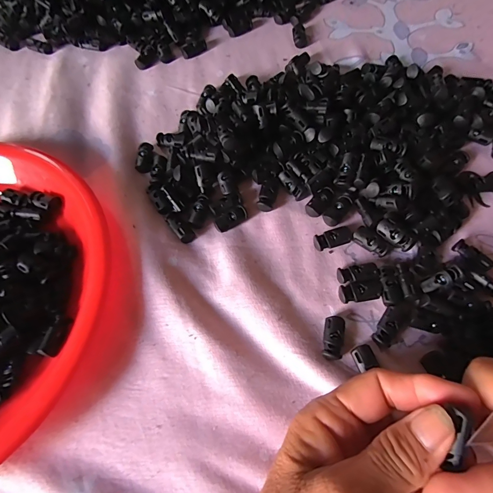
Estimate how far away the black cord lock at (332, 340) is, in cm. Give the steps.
Endpoints: (335, 315), (332, 360)
Real size: about 3.1 cm
Size in the image = sqrt((335 - 332)^2 + (360 - 315)^2) = 45 px
Focal length: about 330 px
Depth = focal length * real size / size in the image = 330 * 3.1 / 45 = 22.7 cm
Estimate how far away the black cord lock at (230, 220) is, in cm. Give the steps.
Endpoints: (215, 226), (246, 209)
Real size: about 2.8 cm
Size in the image = sqrt((246 - 215)^2 + (226 - 209)^2) = 35 px
Depth = focal length * real size / size in the image = 330 * 2.8 / 35 = 26.4 cm
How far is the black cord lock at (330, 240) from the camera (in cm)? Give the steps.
Endpoints: (314, 245), (352, 232)
Real size: about 3.1 cm
Size in the image = sqrt((352 - 314)^2 + (245 - 232)^2) = 40 px
Depth = focal length * real size / size in the image = 330 * 3.1 / 40 = 25.6 cm
